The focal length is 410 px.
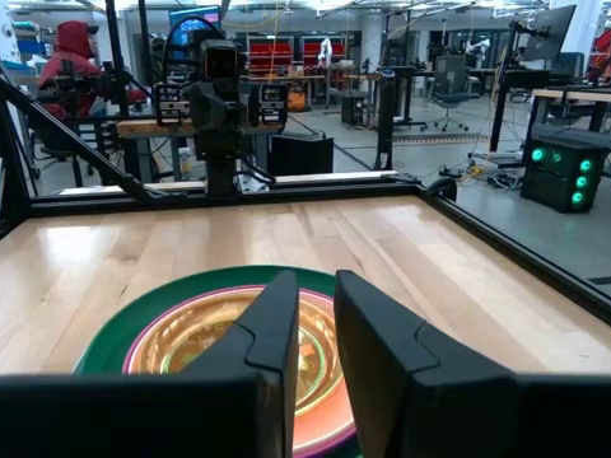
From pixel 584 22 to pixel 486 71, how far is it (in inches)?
38.37

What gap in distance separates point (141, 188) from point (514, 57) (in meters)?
4.078

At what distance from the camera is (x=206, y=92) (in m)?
0.534

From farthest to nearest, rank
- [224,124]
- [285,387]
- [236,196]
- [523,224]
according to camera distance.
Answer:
[523,224], [236,196], [224,124], [285,387]

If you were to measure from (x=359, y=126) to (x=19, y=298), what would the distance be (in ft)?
16.517

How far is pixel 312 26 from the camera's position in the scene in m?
4.928

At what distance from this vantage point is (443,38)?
493.0cm

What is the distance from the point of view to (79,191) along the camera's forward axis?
0.762 metres

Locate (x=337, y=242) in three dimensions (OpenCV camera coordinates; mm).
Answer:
(45, 19, 592)

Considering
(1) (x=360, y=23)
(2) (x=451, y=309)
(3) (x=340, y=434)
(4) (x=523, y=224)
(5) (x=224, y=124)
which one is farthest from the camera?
(1) (x=360, y=23)

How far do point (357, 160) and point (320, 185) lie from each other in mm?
3236

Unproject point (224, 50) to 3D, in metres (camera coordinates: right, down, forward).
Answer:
(-0.111, -0.245, 0.560)

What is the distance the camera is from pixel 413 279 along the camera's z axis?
493 mm

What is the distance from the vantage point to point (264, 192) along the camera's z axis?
2.458ft

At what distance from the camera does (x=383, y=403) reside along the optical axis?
71mm

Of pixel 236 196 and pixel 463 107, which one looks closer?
pixel 236 196

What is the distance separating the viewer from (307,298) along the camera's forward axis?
14.79 inches

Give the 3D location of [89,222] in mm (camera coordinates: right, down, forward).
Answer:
(-359, -12, 665)

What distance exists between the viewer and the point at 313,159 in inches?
85.48

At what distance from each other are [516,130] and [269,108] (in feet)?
15.442

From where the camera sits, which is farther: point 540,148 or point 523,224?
point 540,148

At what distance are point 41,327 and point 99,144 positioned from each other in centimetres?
185.4

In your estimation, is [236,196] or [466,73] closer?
[236,196]
